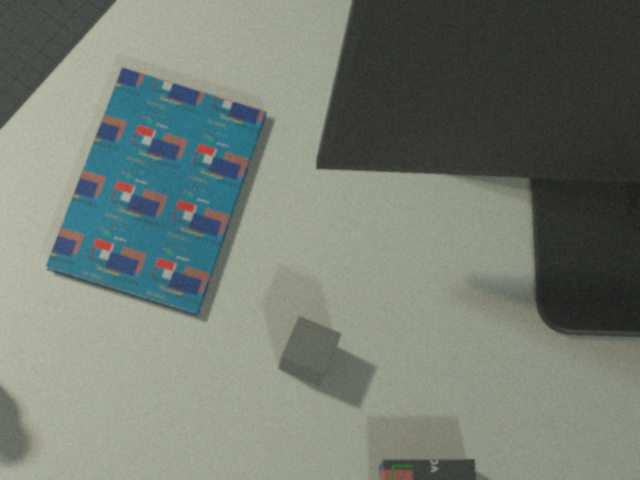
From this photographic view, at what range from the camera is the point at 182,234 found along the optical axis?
1.223 metres

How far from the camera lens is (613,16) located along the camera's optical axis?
900 mm

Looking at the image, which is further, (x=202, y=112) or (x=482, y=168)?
(x=202, y=112)

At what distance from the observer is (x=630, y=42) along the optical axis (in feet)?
3.052

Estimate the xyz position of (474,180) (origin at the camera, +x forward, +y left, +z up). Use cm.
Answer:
(127.4, -12.9, 5.0)

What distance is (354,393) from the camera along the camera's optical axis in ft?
3.944

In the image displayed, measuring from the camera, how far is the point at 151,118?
4.118 ft

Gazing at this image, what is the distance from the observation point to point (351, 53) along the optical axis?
94.8cm

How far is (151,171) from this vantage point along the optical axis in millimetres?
1239

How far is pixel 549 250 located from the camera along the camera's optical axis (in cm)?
124.8

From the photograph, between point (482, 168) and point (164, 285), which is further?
point (164, 285)

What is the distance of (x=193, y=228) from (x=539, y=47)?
38.8cm

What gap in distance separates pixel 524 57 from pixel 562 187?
1.098ft

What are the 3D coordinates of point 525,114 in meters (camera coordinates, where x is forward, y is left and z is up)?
(1.029, -0.138, 0.084)

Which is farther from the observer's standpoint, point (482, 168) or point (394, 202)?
point (394, 202)

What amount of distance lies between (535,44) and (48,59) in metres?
1.199

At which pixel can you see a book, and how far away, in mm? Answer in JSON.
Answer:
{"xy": [157, 192], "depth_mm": 1233}

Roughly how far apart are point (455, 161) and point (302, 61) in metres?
0.243
